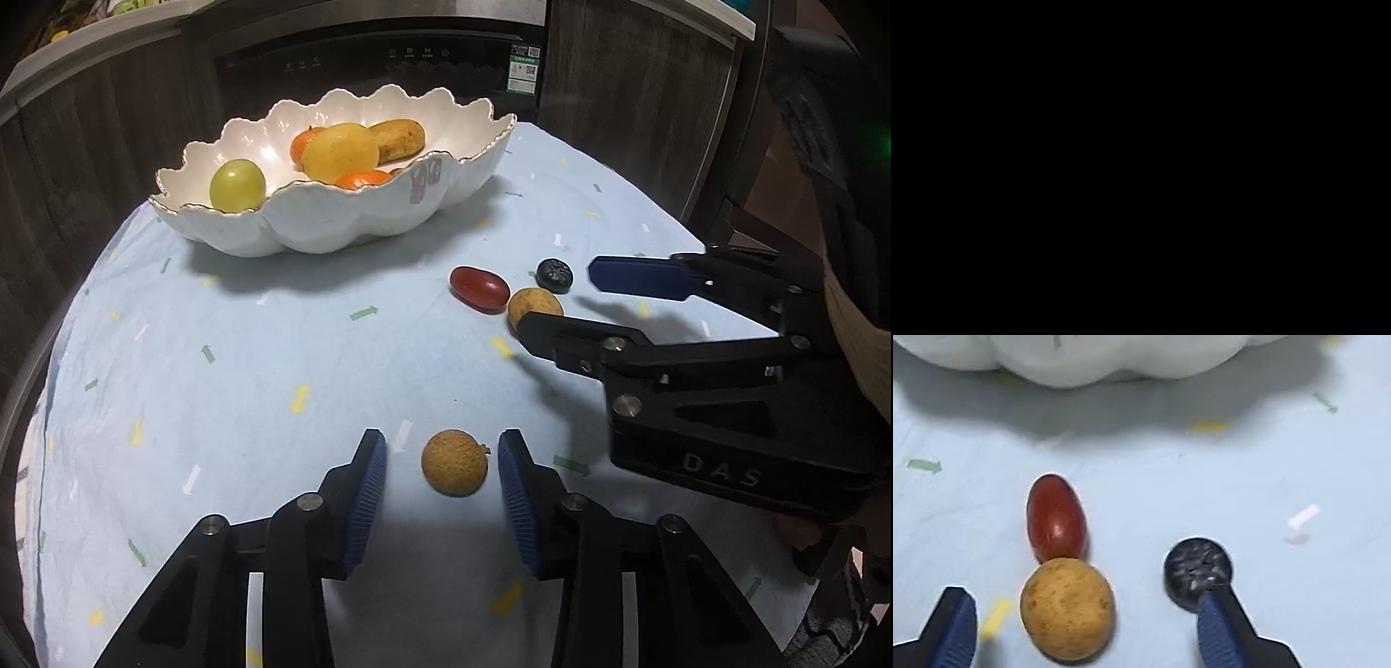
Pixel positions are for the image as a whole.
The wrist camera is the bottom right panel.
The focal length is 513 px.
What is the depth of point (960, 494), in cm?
18.0
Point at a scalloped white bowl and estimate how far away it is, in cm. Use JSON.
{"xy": [1079, 353], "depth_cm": 16.7}
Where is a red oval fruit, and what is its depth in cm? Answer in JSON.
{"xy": [1055, 516], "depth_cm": 15.6}
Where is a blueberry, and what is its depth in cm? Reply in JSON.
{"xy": [1197, 571], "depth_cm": 14.4}
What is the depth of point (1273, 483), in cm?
18.1
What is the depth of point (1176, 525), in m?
0.169
